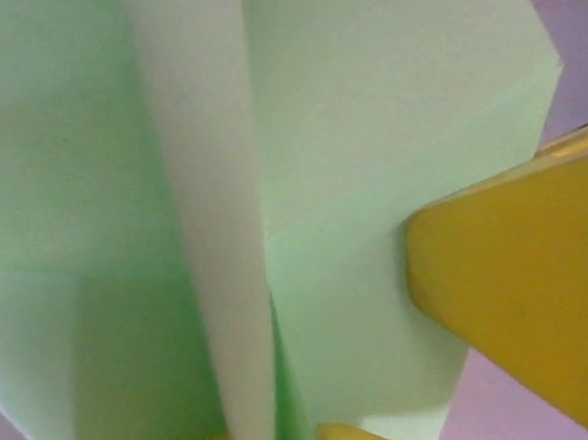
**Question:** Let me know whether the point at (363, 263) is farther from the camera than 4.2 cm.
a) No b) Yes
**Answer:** b)

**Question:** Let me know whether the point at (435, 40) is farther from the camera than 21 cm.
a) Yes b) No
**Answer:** b)

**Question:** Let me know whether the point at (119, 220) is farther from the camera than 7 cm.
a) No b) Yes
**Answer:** b)

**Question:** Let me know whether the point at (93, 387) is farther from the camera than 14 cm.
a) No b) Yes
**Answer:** a)

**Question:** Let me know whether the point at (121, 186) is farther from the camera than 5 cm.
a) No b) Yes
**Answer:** b)

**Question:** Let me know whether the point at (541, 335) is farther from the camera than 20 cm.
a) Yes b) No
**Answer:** b)

